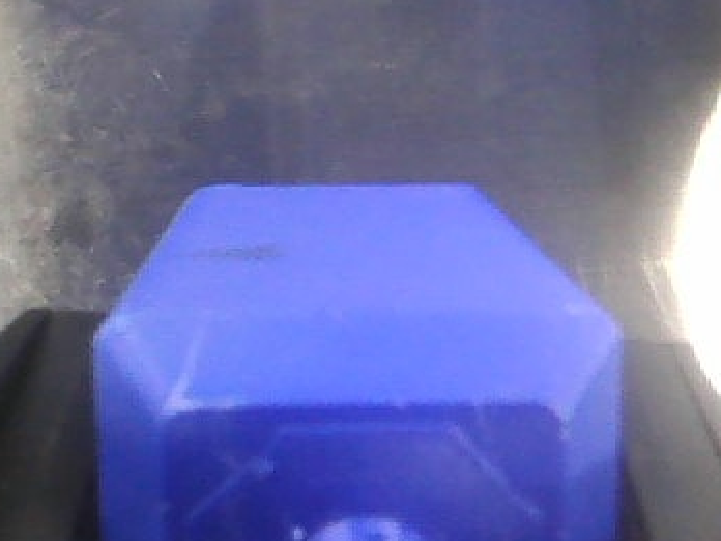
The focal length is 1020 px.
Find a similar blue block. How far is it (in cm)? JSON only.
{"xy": [361, 390], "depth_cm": 7.7}
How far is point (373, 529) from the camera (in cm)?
7.6
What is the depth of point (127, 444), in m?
0.080
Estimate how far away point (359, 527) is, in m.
0.076
